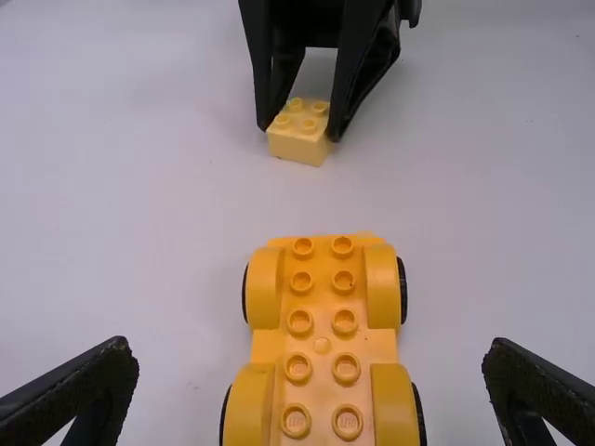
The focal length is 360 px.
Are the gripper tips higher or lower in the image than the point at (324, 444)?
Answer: In the image, the gripper tips appear higher than the point at (324, 444).
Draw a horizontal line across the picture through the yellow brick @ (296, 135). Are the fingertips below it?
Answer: Yes.
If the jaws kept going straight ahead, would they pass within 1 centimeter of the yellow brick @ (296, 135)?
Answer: No.
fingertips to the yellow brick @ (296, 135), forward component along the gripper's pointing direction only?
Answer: The remaining forward travel before the fingers are even with the yellow brick @ (296, 135) is 13.1 centimeters.
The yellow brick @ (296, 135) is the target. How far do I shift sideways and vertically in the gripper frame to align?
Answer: Aligning the claw with the yellow brick @ (296, 135) in gripper coordinates takes 0.6 centimeters left and 3.0 centimeters up.
